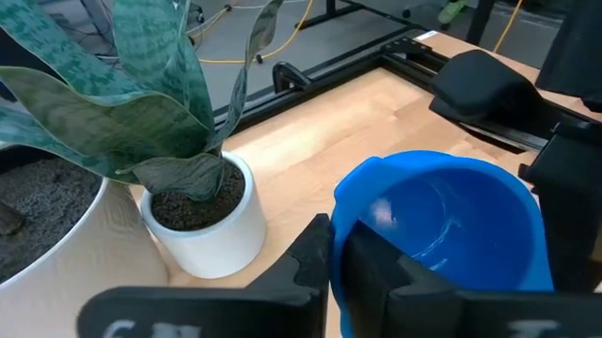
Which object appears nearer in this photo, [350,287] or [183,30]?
[350,287]

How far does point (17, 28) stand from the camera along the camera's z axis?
0.474 ft

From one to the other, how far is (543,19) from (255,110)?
3.082 metres

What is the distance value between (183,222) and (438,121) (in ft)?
1.149

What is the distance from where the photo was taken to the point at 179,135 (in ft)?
0.583

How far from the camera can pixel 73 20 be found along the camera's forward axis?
83.96 inches

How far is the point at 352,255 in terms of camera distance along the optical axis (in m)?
0.082

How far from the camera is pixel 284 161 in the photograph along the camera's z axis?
0.382m

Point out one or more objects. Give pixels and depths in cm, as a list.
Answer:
- small white pot (202, 225): 23.9 cm

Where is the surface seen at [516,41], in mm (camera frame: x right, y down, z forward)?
(1582, -971, 2233)

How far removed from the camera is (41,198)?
7.95 inches

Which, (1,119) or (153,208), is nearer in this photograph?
(1,119)

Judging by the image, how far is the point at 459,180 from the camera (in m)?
0.112

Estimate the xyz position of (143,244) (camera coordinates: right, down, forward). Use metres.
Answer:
(-0.123, 0.055, 0.232)

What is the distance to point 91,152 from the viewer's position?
0.146 meters

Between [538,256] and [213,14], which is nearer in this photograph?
[538,256]

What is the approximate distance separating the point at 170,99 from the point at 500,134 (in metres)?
0.168

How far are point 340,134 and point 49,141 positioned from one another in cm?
31.5
